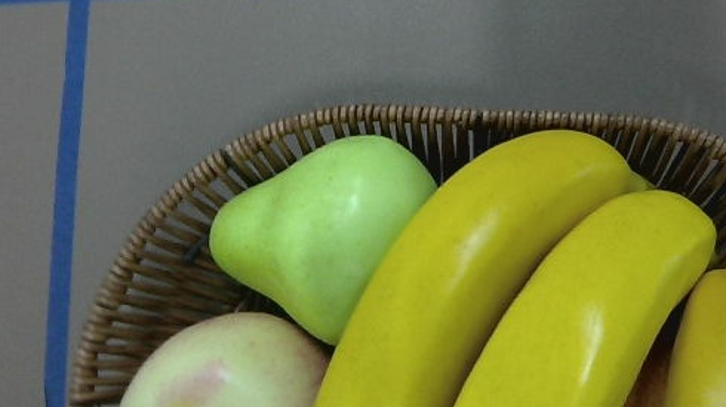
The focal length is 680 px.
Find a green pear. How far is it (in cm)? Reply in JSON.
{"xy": [305, 236], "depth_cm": 22.5}
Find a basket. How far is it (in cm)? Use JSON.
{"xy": [163, 284], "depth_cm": 28.1}
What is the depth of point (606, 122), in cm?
25.9
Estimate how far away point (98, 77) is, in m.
0.321
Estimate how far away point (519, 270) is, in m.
0.199
